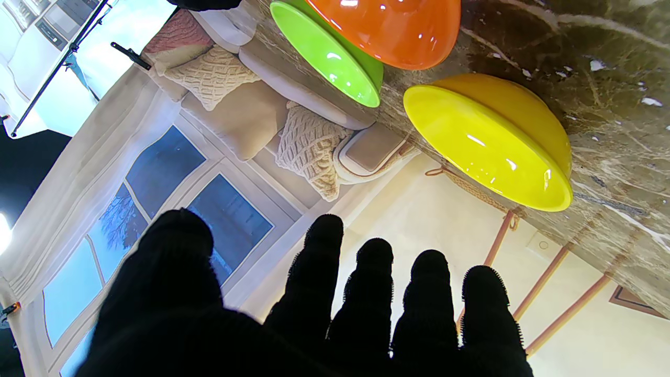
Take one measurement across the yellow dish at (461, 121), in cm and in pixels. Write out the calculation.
Physical size ≈ 10.4 cm
Edge pixels: (429, 85), (569, 181)
Size in pixels = √((569 − 429)² + (181 − 85)²) = 170 px
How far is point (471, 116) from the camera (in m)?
0.249
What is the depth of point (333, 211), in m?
0.578
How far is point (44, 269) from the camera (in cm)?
76.8
